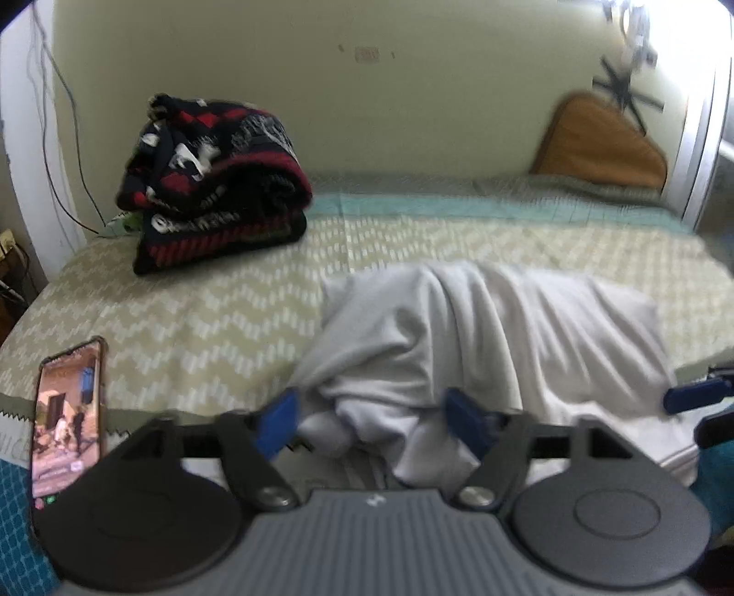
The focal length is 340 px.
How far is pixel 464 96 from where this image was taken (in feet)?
1.533

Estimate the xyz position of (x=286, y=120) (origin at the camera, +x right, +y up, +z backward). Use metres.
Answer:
(-0.142, 0.309, -0.467)

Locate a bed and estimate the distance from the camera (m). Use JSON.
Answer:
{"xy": [192, 312], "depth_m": 0.261}

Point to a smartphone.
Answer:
(68, 413)

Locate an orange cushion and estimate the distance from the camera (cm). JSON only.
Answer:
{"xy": [601, 147], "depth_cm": 50.5}

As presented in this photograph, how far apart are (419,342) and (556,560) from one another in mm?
111

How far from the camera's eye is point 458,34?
1.291ft

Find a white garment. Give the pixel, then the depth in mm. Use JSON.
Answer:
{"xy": [496, 330], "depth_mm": 138}

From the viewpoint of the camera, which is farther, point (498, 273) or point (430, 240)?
point (430, 240)

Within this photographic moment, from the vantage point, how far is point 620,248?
393mm

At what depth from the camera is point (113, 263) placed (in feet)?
1.057

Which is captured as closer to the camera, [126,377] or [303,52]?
[126,377]

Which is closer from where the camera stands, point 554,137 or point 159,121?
point 159,121

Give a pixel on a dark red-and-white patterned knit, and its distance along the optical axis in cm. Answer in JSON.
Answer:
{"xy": [210, 184], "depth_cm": 28.4}

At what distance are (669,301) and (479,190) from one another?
1.163 feet

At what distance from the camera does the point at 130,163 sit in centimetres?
27.4

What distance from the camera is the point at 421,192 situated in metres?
0.508

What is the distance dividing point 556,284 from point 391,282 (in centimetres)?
8.7

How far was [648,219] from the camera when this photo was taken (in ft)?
1.609

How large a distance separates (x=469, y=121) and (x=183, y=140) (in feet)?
1.446

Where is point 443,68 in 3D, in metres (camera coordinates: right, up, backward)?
(0.108, 0.394, -0.434)

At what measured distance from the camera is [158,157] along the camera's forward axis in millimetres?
278
